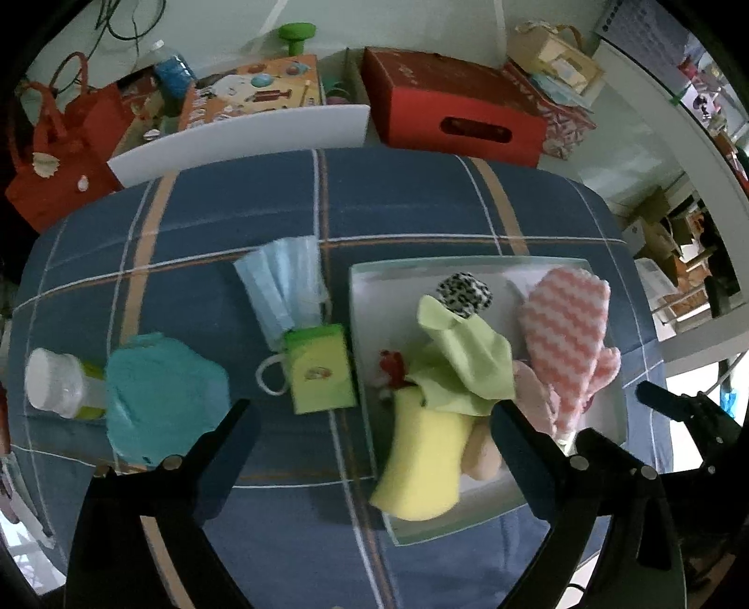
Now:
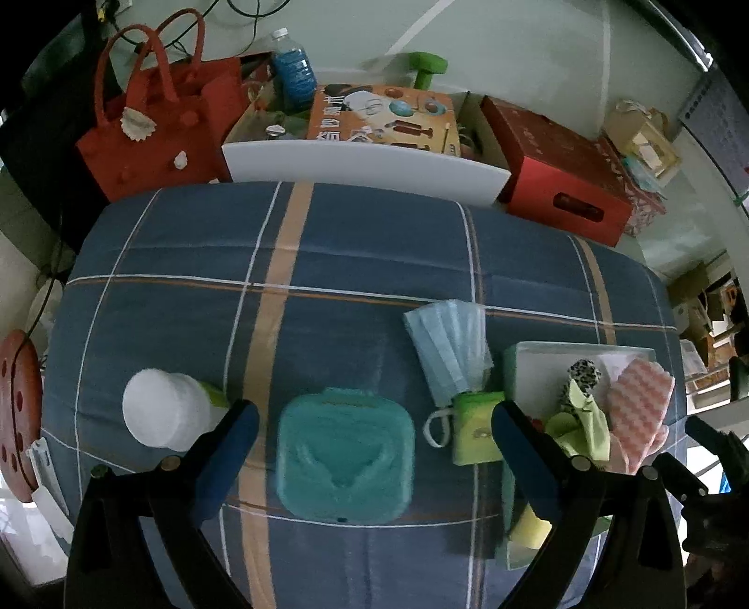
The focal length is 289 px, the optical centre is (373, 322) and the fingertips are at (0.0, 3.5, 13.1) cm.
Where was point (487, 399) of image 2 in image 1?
[317, 334]
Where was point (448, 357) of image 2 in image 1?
[271, 295]
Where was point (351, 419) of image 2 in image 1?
[144, 360]
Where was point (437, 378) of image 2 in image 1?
[265, 320]
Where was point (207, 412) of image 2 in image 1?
[78, 381]
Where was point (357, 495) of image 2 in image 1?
[152, 432]
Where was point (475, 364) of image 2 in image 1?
[306, 298]
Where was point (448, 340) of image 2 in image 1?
[272, 278]
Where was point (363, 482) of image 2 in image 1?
[156, 418]
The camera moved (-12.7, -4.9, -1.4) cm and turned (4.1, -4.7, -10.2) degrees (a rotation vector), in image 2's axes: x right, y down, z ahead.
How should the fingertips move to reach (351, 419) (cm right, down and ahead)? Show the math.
Match in image 1: (144, 360)
Lens distortion: too large to triangulate
Estimated depth ≈ 16.3 cm
Right of the camera ≈ -1.3 cm
Down from the camera ≈ 5.7 cm
From the fingertips = (right, down, depth) - fingertips = (-1.3, 5.7, 16.3) - (0.0, 3.5, 13.1) = (-1.3, 2.2, 3.2) cm
Between the fingers? no
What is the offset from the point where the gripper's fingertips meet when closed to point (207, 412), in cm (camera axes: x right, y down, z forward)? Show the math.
Match in image 1: (78, 381)
Lens distortion: too large to triangulate
Estimated depth ≈ 17.6 cm
Right of the camera ≈ -12.0 cm
Down from the camera ≈ 6.5 cm
From the fingertips = (right, down, depth) - fingertips = (-12.0, 6.5, 17.6) - (0.0, 3.5, 13.1) = (-12.0, 3.0, 4.5) cm
Between the fingers? no
